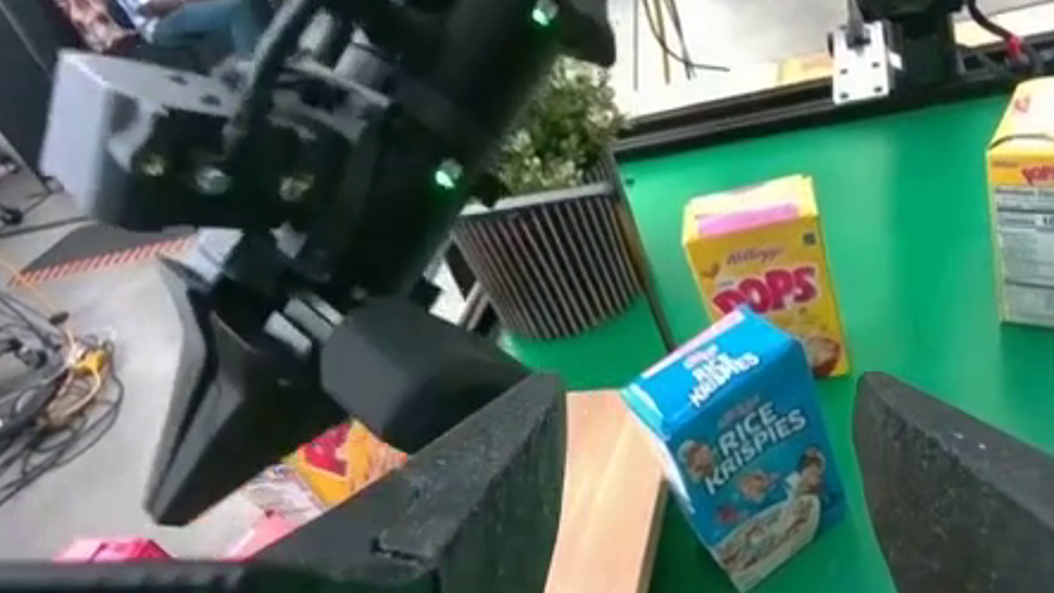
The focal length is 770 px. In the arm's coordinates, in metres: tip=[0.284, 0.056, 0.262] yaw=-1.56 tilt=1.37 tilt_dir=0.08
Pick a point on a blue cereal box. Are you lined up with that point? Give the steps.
Blue cereal box: at (722, 401)
Going straight down, the gripper lands: below the image
Offset right in the image ≈ -0.021 m
Offset up in the image ≈ 0.157 m
Image right, in the arm's axes = (cos(yaw), sin(yaw)) = (cos(-1.56), sin(-1.56)) = (0.011, -1.000)
Image up, in the arm's axes = (-sin(yaw), cos(yaw)) = (1.000, 0.011)
Move = offset right · image right + offset up · image up = -0.021 · (0.011, -1.000) + 0.157 · (1.000, 0.011) = (0.157, 0.023) m
Goal = tip + move = (0.284, 0.056) + (0.157, 0.023) = (0.441, 0.079) m
Distance to move = √(0.157² + 0.023²) = 0.159 m
Lined up (within 0.02 m)? 0.159 ≥ 0.02, so no
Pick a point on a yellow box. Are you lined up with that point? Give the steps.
Yellow box: at (755, 241)
Going straight down, the gripper lands: below the image
Offset right in the image ≈ 0.007 m
Offset up in the image ≈ 0.274 m
Image right, in the arm's axes = (cos(yaw), sin(yaw)) = (cos(-1.56), sin(-1.56)) = (0.011, -1.000)
Image up, in the arm's axes = (-sin(yaw), cos(yaw)) = (1.000, 0.011)
Move = offset right · image right + offset up · image up = 0.007 · (0.011, -1.000) + 0.274 · (1.000, 0.011) = (0.274, -0.004) m
Goal = tip + move = (0.284, 0.056) + (0.274, -0.004) = (0.558, 0.052) m
Distance to move = √(0.274² + (-0.004)²) = 0.274 m
Lined up (within 0.02 m)? 0.274 ≥ 0.02, so no
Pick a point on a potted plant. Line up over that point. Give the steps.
Potted plant: at (548, 246)
Going straight down, the gripper lands: below the image
Offset right in the image ≈ -0.131 m
Offset up in the image ≈ 0.375 m
Image right, in the arm's axes = (cos(yaw), sin(yaw)) = (cos(-1.56), sin(-1.56)) = (0.011, -1.000)
Image up, in the arm's axes = (-sin(yaw), cos(yaw)) = (1.000, 0.011)
Move = offset right · image right + offset up · image up = -0.131 · (0.011, -1.000) + 0.375 · (1.000, 0.011) = (0.374, 0.135) m
Goal = tip + move = (0.284, 0.056) + (0.374, 0.135) = (0.658, 0.191) m
Distance to move = √(0.374² + 0.135²) = 0.398 m
Lined up already (within 0.02 m)? 0.398 ≥ 0.02, so no
